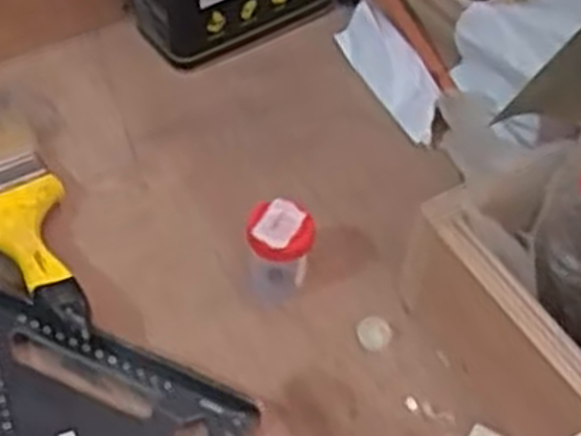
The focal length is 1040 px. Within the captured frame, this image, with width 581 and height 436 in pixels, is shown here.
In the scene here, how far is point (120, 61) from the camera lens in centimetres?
87.9

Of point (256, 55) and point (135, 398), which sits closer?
point (135, 398)

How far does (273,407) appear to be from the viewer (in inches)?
25.73

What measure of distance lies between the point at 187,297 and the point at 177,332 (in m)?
0.029

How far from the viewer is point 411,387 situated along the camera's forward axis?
674mm

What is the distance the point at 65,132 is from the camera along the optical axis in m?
0.822

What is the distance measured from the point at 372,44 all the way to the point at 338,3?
0.204 feet

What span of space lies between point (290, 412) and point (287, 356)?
2.15 inches

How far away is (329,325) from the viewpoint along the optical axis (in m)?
0.718

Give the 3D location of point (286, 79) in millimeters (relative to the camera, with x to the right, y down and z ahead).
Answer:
(-4, -113, 847)

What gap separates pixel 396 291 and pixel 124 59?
0.320m

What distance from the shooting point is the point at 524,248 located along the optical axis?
646mm

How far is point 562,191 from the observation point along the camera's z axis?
0.633 metres

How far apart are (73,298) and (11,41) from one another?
0.288 metres

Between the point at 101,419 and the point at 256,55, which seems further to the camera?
the point at 256,55

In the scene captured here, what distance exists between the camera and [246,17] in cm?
85.4

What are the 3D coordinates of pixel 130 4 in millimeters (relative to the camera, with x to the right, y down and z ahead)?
(-139, -185, 887)

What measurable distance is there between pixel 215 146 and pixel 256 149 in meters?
0.033

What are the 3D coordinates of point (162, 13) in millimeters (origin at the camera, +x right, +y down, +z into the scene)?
(-105, -168, 842)

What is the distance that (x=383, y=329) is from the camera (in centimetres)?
70.2
